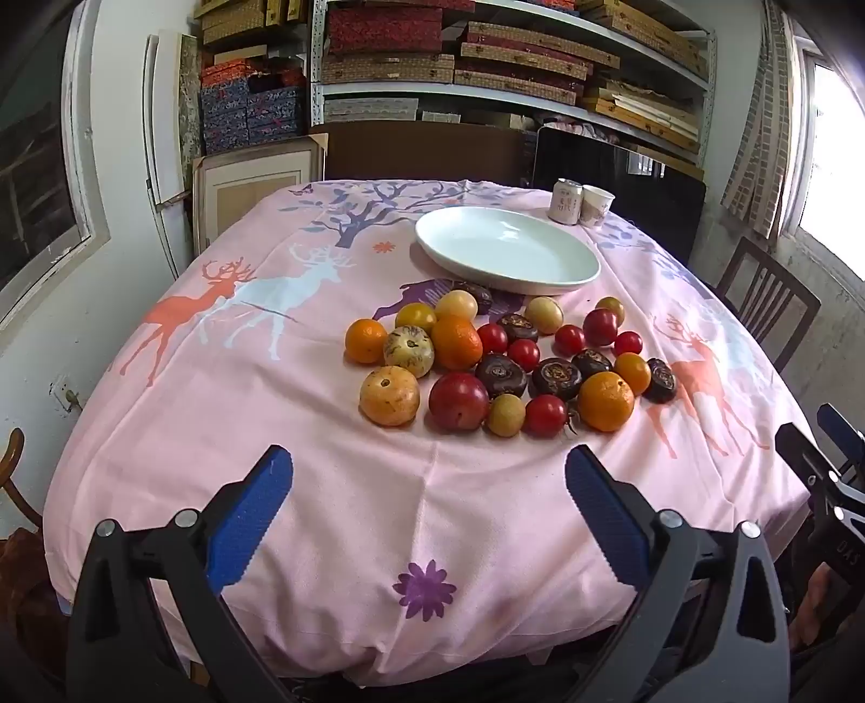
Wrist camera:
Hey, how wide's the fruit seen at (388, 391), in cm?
Close to 4.2 centimetres.

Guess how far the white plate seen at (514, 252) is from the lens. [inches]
The camera is 18.0 inches from the white plate seen at (514, 252).

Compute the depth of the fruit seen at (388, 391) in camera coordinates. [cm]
It's about 22.1 centimetres away.

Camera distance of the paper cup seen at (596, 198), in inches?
Around 22.4 inches.

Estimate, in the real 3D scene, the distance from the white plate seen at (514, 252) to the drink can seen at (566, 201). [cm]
Around 26.2 centimetres, point to point.

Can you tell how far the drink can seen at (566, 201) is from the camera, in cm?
I'd say 58.6 centimetres.

